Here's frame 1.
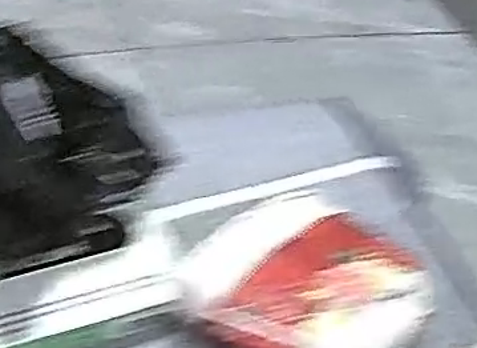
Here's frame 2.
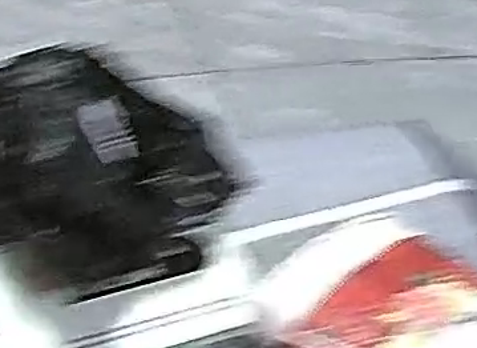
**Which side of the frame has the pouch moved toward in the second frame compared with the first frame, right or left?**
Right.

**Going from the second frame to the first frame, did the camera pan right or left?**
Right.

